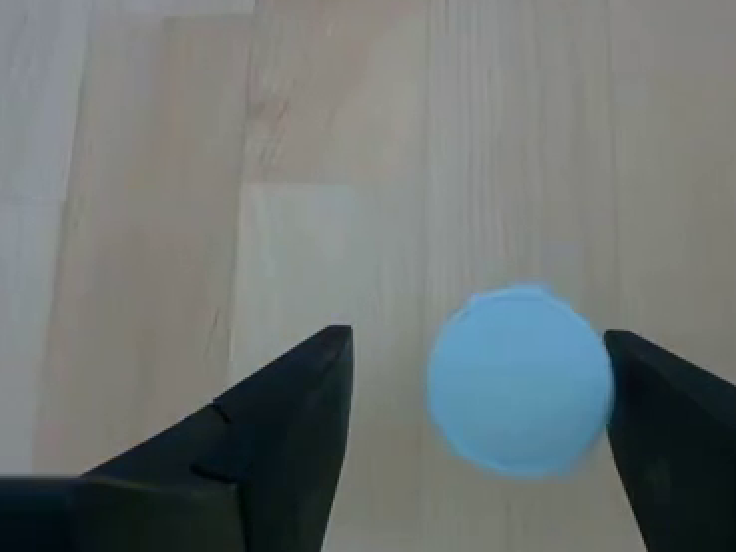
Prompt: Let me know the depth of the white cap. Measure in millimetres. Use a full sentence.
Response: The white cap lies at roughly 94 mm from the camera.

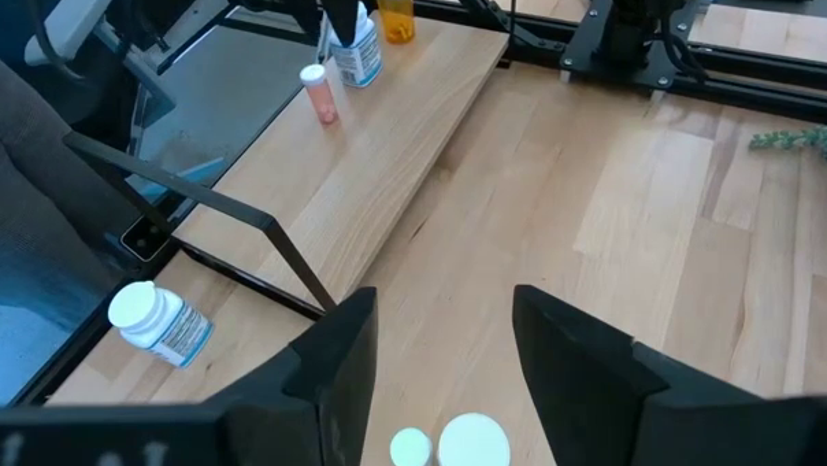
Prompt: Let me know the depth of the small bottle at <162, 325>. Measure in millimetres. Use a full sentence.
Response: The small bottle at <162, 325> lies at roughly 363 mm from the camera.

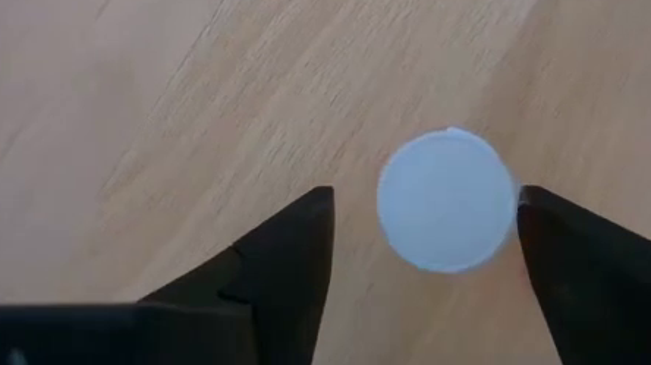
Prompt: Let me know the depth of the white cap at <446, 191>. Measure in millimetres. Use a full sentence.
Response: The white cap at <446, 191> lies at roughly 90 mm from the camera.

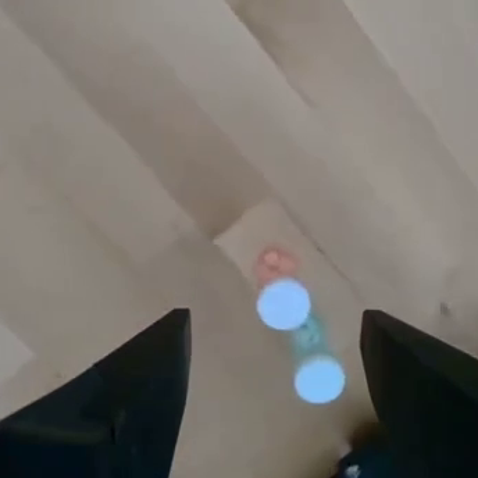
Prompt: Let me know the depth of the white cap at <284, 300>. Measure in millimetres. Use a full sentence.
Response: The white cap at <284, 300> lies at roughly 227 mm from the camera.

